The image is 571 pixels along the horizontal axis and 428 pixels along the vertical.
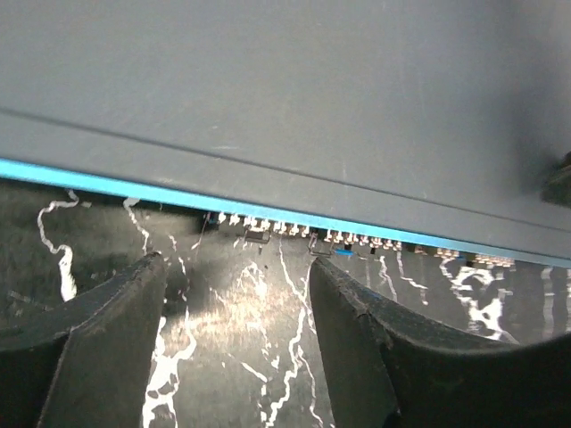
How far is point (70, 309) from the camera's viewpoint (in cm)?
8.5

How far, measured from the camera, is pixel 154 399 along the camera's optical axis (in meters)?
0.180

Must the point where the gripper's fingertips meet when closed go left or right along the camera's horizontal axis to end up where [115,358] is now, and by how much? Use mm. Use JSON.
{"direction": "left", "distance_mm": 21}

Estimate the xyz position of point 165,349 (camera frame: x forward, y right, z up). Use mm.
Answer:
(182, -59, -66)

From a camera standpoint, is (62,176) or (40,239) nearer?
(62,176)

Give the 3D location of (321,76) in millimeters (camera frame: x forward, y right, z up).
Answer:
(167, 15, 59)

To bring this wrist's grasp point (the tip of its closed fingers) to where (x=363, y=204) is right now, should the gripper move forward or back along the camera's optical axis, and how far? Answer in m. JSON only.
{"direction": "forward", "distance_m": 0.029}

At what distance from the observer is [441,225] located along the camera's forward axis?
198 millimetres

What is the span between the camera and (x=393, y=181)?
7.25 inches

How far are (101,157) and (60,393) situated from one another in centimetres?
8.8

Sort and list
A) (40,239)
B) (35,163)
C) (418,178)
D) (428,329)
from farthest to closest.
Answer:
1. (418,178)
2. (40,239)
3. (35,163)
4. (428,329)

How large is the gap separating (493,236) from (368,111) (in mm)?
100

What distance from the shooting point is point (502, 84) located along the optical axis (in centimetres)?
21.4

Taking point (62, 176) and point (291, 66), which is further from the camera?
point (291, 66)

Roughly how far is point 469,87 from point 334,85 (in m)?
0.080

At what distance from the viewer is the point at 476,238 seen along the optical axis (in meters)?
0.209

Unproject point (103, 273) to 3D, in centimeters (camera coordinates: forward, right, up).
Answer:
(16.8, -8.4, -2.7)

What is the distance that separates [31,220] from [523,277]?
0.314m

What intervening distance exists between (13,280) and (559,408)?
18.2 cm

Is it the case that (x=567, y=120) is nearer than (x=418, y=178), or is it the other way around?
(x=418, y=178)

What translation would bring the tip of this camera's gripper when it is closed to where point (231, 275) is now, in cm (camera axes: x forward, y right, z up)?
(4.8, -0.9, -1.2)

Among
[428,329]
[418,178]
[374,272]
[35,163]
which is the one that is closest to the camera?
[428,329]

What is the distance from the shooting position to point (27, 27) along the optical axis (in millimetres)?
118

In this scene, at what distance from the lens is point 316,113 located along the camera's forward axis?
166 mm

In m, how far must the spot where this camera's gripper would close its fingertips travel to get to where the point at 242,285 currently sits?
0.054

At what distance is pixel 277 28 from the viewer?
6.18 inches

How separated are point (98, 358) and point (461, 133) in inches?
7.55
